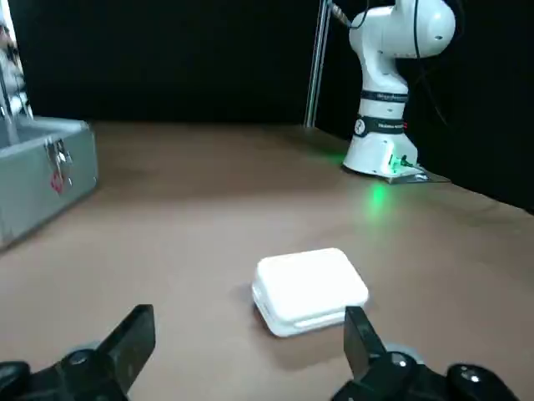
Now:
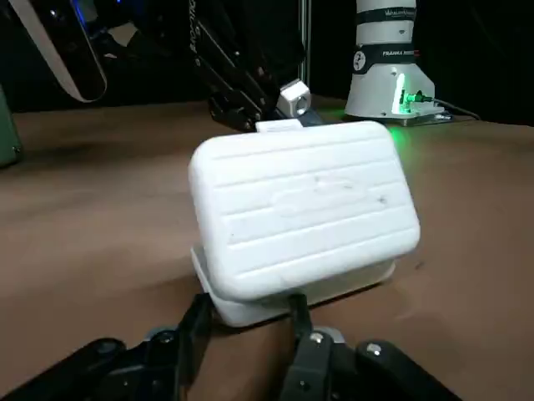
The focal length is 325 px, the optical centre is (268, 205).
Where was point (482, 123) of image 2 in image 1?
[450, 187]
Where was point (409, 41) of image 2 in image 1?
[399, 118]
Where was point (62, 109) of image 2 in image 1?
[97, 122]
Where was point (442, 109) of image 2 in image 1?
[421, 171]
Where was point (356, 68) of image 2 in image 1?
[357, 131]
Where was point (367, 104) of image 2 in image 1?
[362, 161]
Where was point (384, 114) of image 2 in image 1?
[375, 172]
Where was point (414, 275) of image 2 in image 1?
[373, 312]
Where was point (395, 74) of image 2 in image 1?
[386, 142]
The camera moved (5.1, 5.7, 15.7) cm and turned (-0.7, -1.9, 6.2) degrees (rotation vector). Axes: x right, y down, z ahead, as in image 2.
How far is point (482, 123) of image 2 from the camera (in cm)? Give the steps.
Match in image 1: (450, 187)
Lens distortion: small
With the camera's turn undone = (450, 187) rotated by (0.7, 1.9, -6.2) degrees = (461, 162)
Disparity in y = 162 - 123 = 39 px
Pixels from centre = 162 - 205 = -43 px
Depth = (focal length · move down - pixels from centre · move ahead) / disparity = (325 · 5.7 - (-43) · 15.7) / 39 = (1852.5 - (-675.1)) / 39 = 2527.6 / 39 = 64.8 cm
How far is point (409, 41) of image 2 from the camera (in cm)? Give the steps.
Match in image 1: (399, 118)
Lens distortion: small
With the camera's turn undone = (399, 118) rotated by (0.7, 1.9, -6.2) degrees = (402, 98)
Disparity in y = 98 - 41 = 57 px
Pixels from centre = 98 - 205 = -107 px
Depth = (focal length · move down - pixels from centre · move ahead) / disparity = (325 · 5.7 - (-107) · 15.7) / 57 = (1852.5 - (-1679.9)) / 57 = 3532.4 / 57 = 62.0 cm
